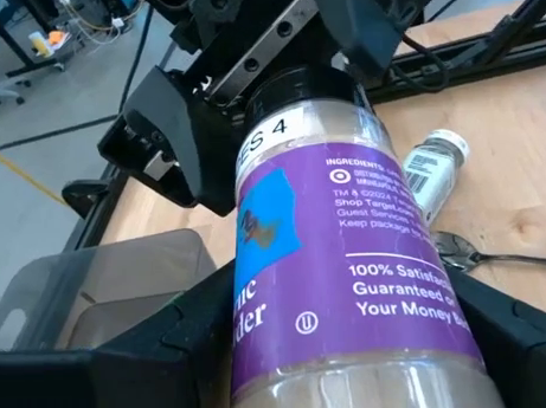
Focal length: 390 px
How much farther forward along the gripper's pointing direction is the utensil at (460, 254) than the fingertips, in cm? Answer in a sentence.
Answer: To be level with the utensil at (460, 254), the gripper must still advance 18.6 cm.
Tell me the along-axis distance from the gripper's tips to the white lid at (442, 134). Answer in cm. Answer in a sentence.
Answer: The fingertips would draw level with the white lid at (442, 134) after a forward move of 26.7 cm.
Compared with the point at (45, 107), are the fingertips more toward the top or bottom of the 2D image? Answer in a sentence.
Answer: The fingertips are nearer the bottom of the 2D image than the point at (45, 107).
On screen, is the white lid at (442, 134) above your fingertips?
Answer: Yes.
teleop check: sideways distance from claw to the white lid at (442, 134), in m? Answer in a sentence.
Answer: The side-to-side move that centers the gripper on the white lid at (442, 134) is 0.133 m right.
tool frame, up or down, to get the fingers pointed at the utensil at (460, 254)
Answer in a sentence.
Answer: For pointing at the utensil at (460, 254), the required vertical shift in the tool frame is down.
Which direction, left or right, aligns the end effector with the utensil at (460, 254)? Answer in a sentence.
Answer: Relative to the gripper, the utensil at (460, 254) is on the right.
